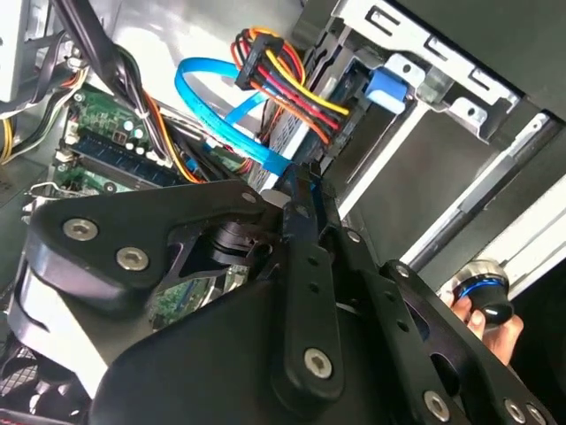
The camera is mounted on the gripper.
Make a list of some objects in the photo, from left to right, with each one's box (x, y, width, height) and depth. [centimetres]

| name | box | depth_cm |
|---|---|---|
| black cable bundle | [11, 89, 59, 67] | 29.4 |
| black cable bundle | [30, 31, 35, 73] | 21.0 |
| green circuit board | [52, 165, 80, 31] | 32.4 |
| green circuit board | [70, 88, 80, 62] | 29.2 |
| green circuit board | [149, 278, 65, 52] | 42.3 |
| black cable bundle | [166, 120, 74, 62] | 26.0 |

